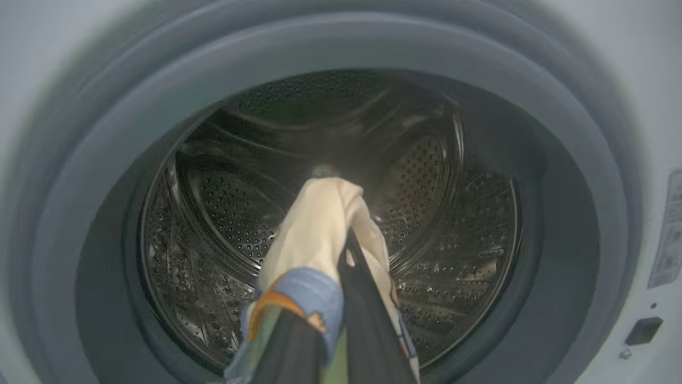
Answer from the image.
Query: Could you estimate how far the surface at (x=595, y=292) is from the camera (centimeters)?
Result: 14.3
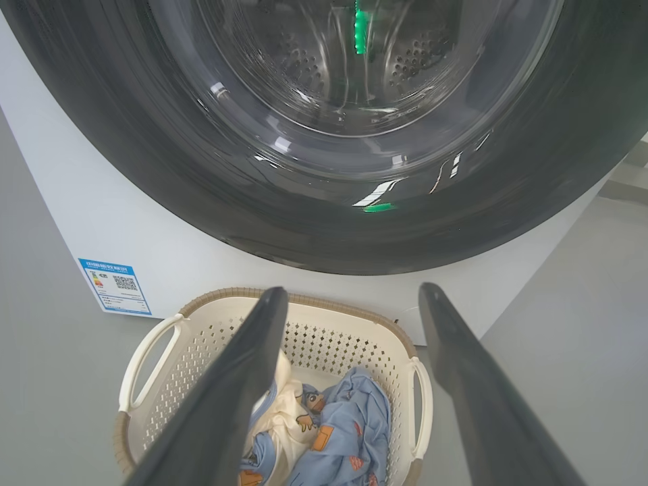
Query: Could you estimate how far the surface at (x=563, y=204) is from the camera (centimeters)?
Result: 27.2
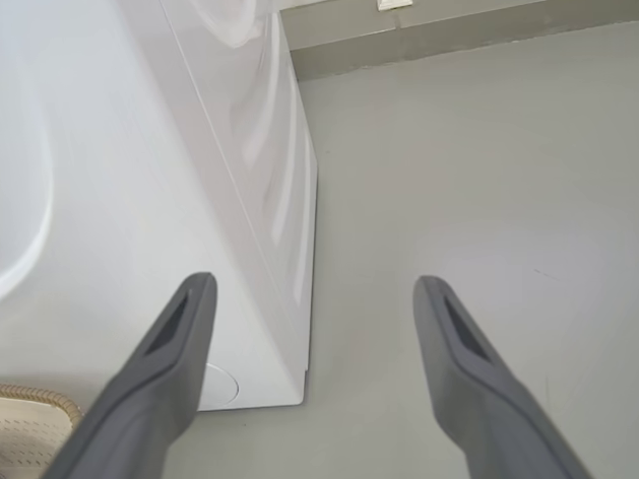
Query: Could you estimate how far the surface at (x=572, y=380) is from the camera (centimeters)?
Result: 46.7
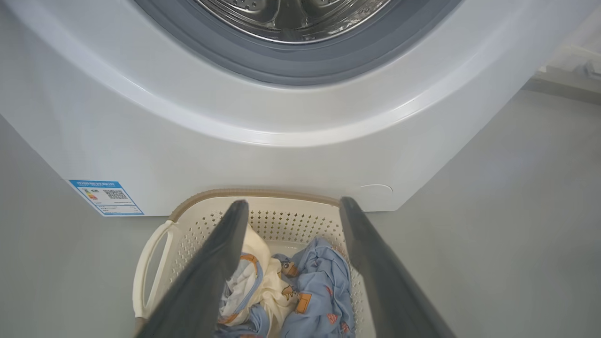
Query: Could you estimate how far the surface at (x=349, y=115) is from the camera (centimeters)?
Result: 30.2
